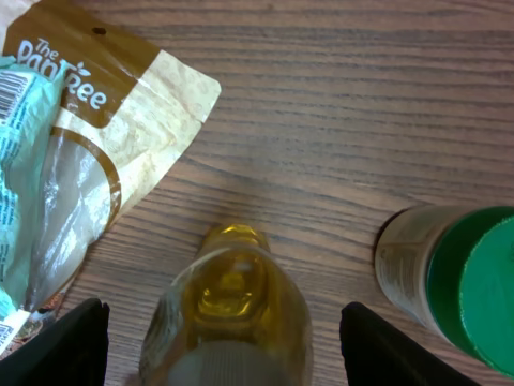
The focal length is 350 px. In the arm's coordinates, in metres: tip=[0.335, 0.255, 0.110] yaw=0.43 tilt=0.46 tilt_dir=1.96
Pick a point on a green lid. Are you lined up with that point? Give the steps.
Green lid: at (504, 266)
Going straight down, the gripper lands at: (231, 254)
Error right in the picture ≈ 0.102 m
Error up in the picture ≈ 0.008 m (as if seen from straight overhead; perspective puts the point's pixel below the landing spot)
Picture right, in the arm's axes = (cos(yaw), sin(yaw)) = (cos(0.43), sin(0.43)) = (0.909, 0.417)
Picture up, in the arm's axes = (-sin(yaw), cos(yaw)) = (-0.417, 0.909)
Move = error right × picture right + error up × picture up = 0.102 × (0.909, 0.417) + 0.008 × (-0.417, 0.909) = (0.089, 0.050) m
Target = tip + move = (0.335, 0.255) + (0.089, 0.050) = (0.424, 0.305) m
Length of the move = √(0.089² + 0.050²) = 0.102 m
Lined up (within 0.02 m)? 0.102 ≥ 0.02, so no
